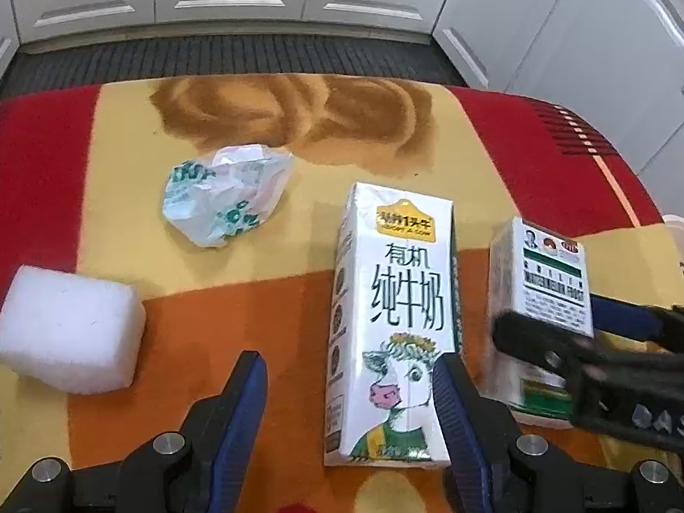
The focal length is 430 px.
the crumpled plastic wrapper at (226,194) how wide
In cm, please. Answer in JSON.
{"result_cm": 4.0}
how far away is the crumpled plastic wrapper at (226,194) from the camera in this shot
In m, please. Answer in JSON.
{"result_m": 0.183}
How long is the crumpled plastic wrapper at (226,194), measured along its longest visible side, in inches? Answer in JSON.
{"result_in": 2.5}
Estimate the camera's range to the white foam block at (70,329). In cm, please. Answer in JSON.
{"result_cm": 13.3}
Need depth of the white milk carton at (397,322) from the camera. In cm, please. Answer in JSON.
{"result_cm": 15.8}
